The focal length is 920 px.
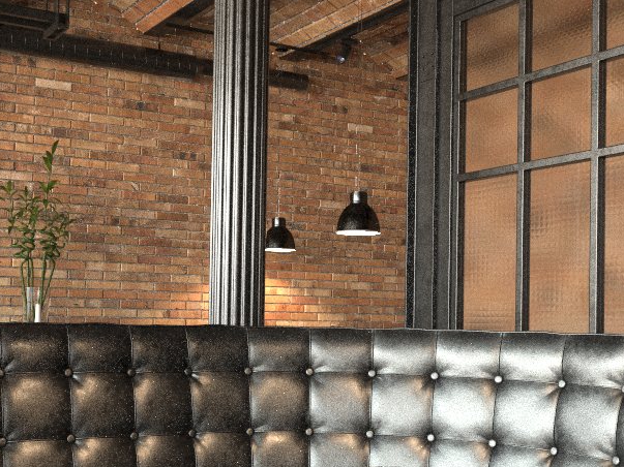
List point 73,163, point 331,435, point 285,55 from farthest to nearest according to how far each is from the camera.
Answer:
1. point 285,55
2. point 73,163
3. point 331,435

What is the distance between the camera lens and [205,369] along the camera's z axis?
102 inches

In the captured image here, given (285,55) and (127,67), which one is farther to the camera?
(285,55)

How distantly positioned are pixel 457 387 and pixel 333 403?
353 millimetres

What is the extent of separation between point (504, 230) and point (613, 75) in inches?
25.1

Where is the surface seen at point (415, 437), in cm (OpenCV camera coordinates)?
(29, 57, 256)

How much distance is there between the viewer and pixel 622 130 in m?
2.90

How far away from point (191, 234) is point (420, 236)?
4.10m

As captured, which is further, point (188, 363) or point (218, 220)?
point (218, 220)

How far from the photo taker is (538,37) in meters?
3.22

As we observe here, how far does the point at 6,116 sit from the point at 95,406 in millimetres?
4869

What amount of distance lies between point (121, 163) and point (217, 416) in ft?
16.2

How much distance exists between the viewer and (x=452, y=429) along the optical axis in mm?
2523

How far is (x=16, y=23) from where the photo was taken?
5324 millimetres

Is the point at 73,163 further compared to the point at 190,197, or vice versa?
the point at 190,197

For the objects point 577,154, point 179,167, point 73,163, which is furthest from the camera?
point 179,167

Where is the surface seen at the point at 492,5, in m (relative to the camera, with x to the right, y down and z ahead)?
(0.64, -0.81, 3.40)

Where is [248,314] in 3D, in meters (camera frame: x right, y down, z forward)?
(-0.22, 0.28, 3.18)

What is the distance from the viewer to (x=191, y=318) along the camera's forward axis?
294 inches

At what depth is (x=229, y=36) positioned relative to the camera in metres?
3.26

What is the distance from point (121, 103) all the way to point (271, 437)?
5.13 m

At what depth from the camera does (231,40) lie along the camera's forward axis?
3249mm

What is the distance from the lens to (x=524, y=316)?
3165 millimetres
